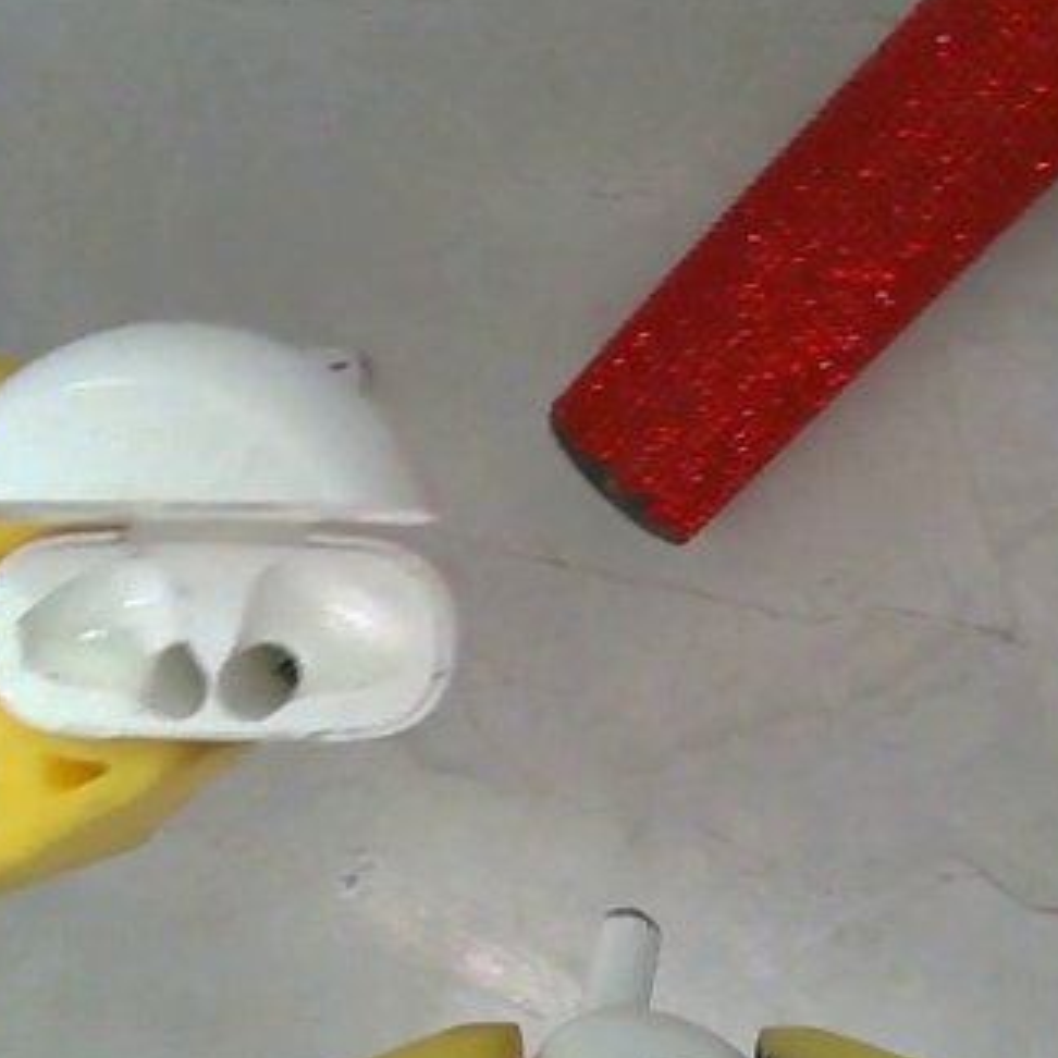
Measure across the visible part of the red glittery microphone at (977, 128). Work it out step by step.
Actual span ≈ 3.7 cm
Opposite edges: (889, 40), (1041, 192)
Span in pixels = √((1041 − 889)² + (192 − 40)²) = 215 px
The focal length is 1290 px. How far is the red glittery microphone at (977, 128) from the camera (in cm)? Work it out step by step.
Depth = focal length × actual span / span in pixels = 1290 × 3.7 / 215 = 22.2 cm
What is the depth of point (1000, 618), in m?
0.249
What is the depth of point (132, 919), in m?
0.327
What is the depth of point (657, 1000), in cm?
27.6
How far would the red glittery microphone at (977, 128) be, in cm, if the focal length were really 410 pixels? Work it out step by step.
Depth = focal length × actual span / span in pixels = 410 × 3.7 / 215 = 7.1 cm
